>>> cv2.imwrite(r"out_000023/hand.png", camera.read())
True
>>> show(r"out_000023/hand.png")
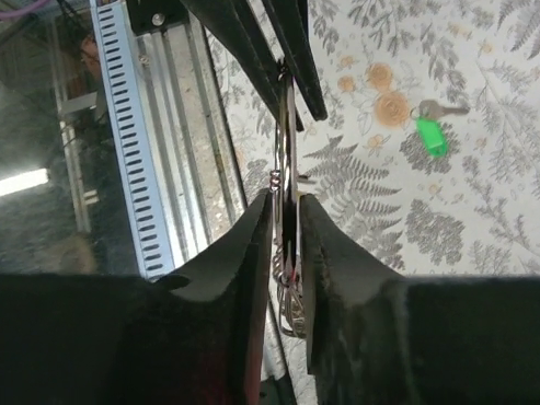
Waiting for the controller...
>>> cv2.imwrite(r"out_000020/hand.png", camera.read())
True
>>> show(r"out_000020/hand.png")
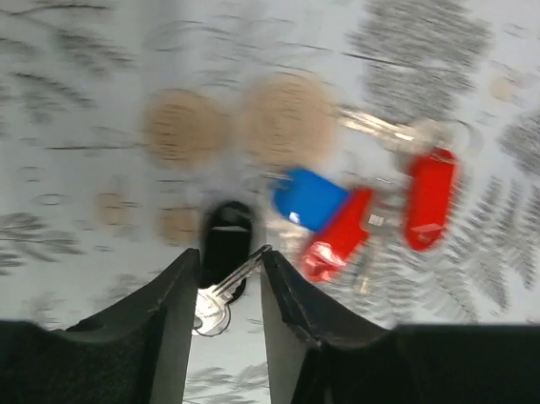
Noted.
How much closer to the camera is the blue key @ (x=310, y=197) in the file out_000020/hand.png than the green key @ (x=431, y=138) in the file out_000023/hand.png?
31.1 cm

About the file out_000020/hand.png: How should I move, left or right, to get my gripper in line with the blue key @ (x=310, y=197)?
Right

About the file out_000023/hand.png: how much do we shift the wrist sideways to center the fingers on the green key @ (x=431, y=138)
Right by 15.4 cm

